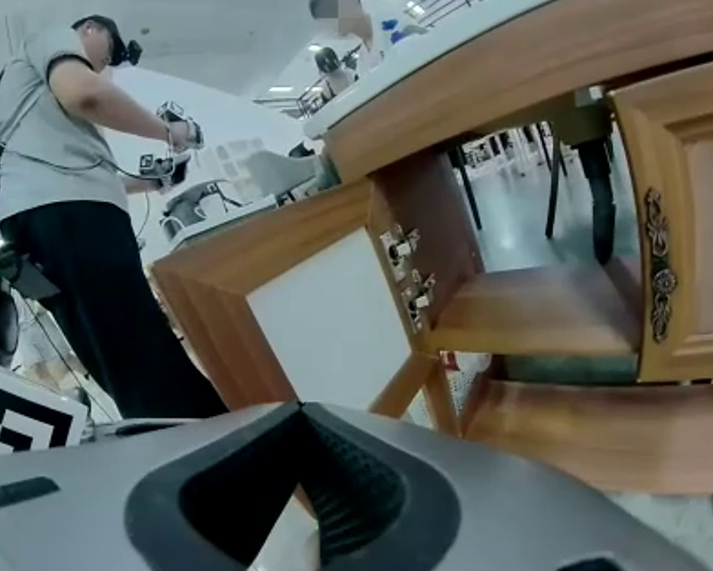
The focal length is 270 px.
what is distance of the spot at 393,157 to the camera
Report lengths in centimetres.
28.6 centimeters or so.
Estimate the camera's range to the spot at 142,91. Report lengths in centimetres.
I'd say 236.4 centimeters.
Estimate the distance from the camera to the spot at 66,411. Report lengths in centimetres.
Approximately 8.7 centimeters.
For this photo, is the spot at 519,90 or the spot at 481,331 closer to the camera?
The spot at 519,90 is closer to the camera.
